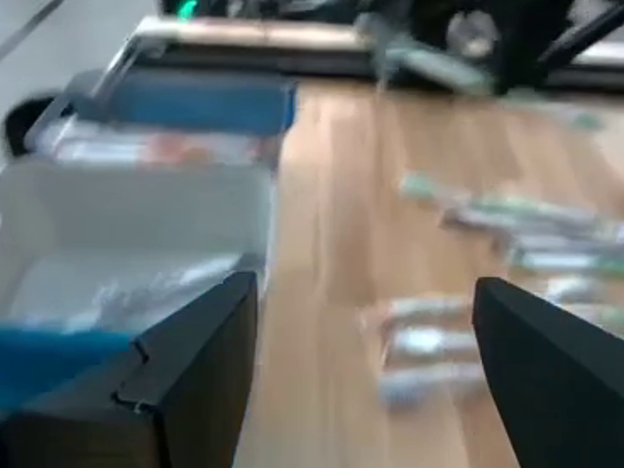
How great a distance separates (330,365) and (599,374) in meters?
0.310

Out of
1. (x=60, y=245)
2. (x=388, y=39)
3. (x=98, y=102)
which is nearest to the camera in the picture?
(x=60, y=245)

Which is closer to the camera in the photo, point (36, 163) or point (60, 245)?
point (36, 163)

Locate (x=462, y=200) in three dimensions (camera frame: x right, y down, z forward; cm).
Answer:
(14.2, -3.2, 51.6)

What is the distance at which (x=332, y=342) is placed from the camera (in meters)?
0.384

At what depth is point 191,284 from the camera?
406 mm

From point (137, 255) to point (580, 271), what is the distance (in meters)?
0.357

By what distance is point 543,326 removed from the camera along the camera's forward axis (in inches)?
3.21

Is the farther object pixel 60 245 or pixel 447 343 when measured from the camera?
pixel 60 245

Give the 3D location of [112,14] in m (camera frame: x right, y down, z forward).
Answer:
(-1.195, -1.317, 3.239)

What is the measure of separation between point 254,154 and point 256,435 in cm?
28.0

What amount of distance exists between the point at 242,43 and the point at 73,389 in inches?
29.32

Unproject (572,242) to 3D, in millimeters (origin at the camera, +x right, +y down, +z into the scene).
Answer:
(225, 7, 468)

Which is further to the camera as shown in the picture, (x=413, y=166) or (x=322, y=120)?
(x=322, y=120)

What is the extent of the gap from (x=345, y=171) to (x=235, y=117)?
0.457ft

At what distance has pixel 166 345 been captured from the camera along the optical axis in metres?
0.075

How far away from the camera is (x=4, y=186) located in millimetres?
382

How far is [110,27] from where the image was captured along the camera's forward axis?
307.8 centimetres

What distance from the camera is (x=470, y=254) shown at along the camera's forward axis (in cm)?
45.7

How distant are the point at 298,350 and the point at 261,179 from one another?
0.401 feet

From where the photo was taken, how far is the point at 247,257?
1.409 feet

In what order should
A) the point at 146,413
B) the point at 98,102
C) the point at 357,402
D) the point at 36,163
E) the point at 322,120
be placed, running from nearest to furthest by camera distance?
the point at 146,413 < the point at 357,402 < the point at 36,163 < the point at 98,102 < the point at 322,120

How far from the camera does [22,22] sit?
308.0 cm
